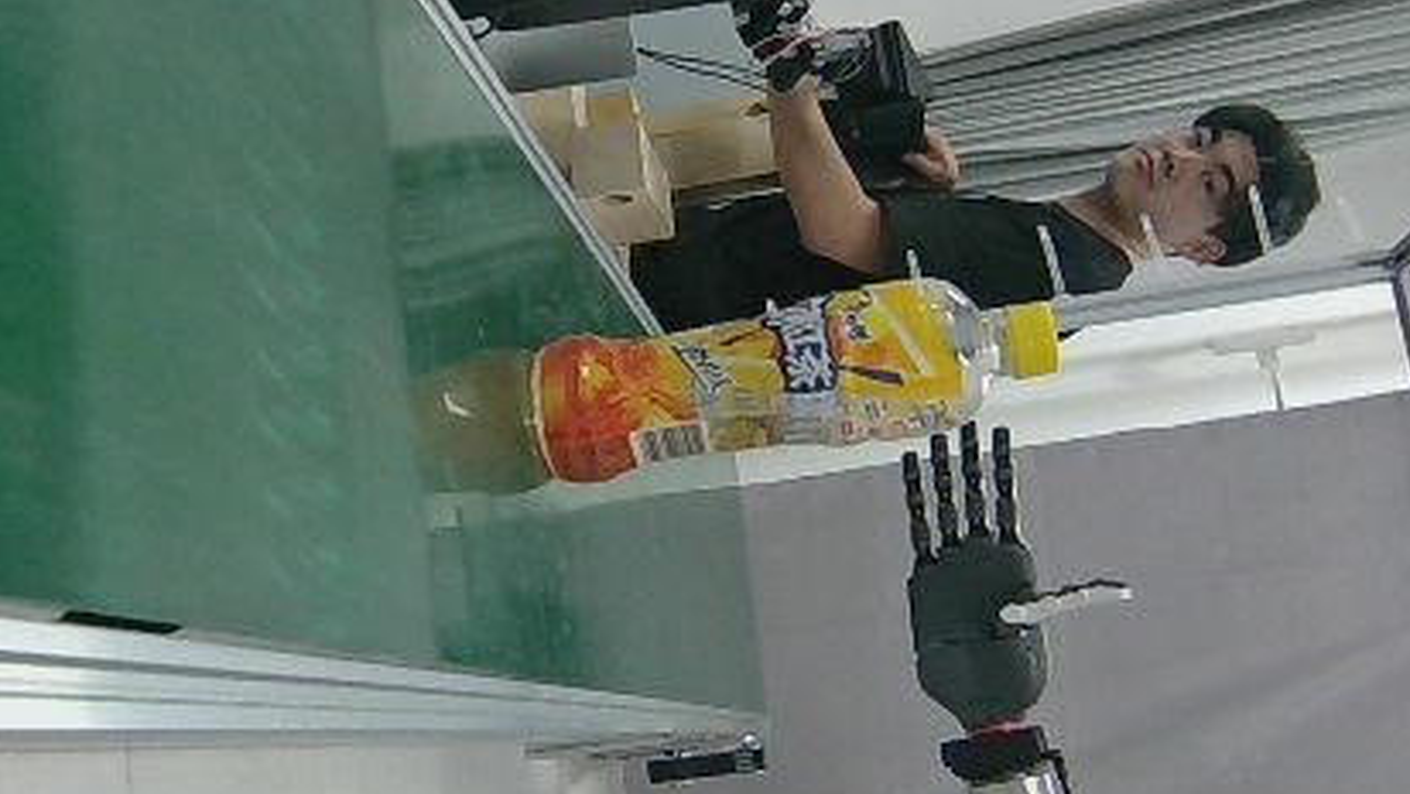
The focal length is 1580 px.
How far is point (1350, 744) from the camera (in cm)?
157.7
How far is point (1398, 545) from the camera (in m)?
1.604
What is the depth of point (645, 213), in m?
2.125
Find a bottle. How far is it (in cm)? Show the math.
Pixel: (675, 391)
Edges: (784, 306), (803, 442)
Size in the image = √((803 - 784)² + (442 - 306)²) = 137 px
Physical size ≈ 6.4 cm
Distance from the camera = focal length × physical size / size in the image = 1580 × 6.4 / 137 = 73.8 cm
